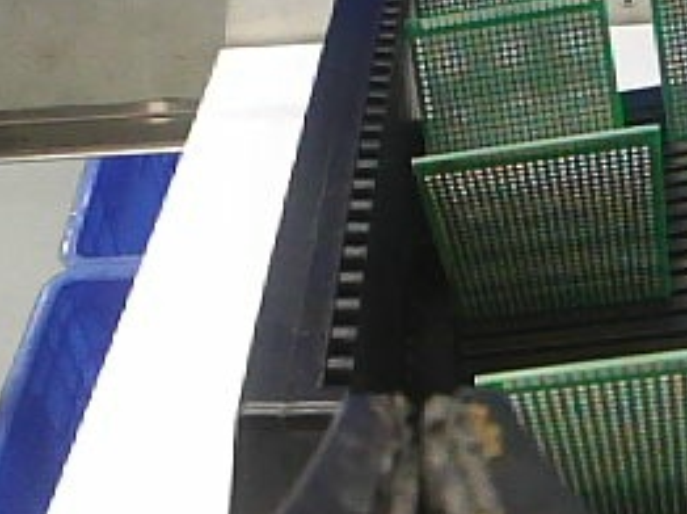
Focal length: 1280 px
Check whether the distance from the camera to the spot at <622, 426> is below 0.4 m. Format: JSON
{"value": true}

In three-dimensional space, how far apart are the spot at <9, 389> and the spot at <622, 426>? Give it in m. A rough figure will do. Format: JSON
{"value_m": 0.73}

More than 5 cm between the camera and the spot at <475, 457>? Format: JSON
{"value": true}

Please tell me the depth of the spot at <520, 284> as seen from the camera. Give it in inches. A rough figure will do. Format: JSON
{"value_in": 14}

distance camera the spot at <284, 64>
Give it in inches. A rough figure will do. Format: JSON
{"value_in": 22}

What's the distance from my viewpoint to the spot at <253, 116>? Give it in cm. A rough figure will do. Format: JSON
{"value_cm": 53}

